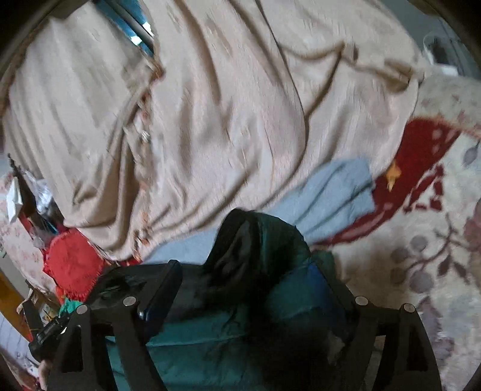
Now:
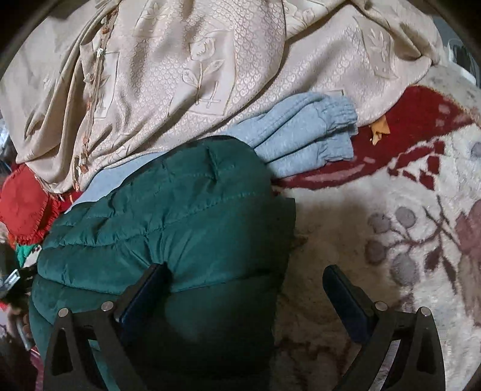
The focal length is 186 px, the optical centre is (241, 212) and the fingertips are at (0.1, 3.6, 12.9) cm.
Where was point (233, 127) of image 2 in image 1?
[280, 202]
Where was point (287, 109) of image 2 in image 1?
[319, 181]
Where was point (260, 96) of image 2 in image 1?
[296, 172]
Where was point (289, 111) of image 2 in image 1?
[321, 183]
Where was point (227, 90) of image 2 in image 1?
[269, 170]
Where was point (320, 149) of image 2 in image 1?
[350, 209]
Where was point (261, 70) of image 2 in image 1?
[292, 149]
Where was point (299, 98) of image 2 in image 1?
[327, 170]
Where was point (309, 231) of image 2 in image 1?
[350, 273]
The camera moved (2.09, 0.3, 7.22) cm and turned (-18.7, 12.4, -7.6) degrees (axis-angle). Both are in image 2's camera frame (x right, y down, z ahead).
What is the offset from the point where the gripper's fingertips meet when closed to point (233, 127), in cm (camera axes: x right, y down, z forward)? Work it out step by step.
Match in image 1: (280, 202)
Lens distortion: too large to triangulate
Estimated depth: about 27.0 cm
Right of the camera: about -1.3 cm
Down from the camera: about -13.4 cm
From the fingertips = (right, down, depth) - fingertips = (-1.3, -13.4, 27.0) - (0.1, 3.6, 12.9) = (-1.4, -17.0, 14.1) cm
Would closing now pinch that exact spot? no
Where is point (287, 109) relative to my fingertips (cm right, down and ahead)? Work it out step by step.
Match in image 1: (319, 181)
Lens distortion: too large to triangulate
Estimated depth: about 22.1 cm
Right of the camera: about 6.2 cm
Down from the camera: about -14.1 cm
From the fingertips = (right, down, depth) - fingertips = (6.2, -14.1, 22.1) - (0.1, 3.6, 12.9) = (6.1, -17.7, 9.2) cm
Would closing now pinch that exact spot? no
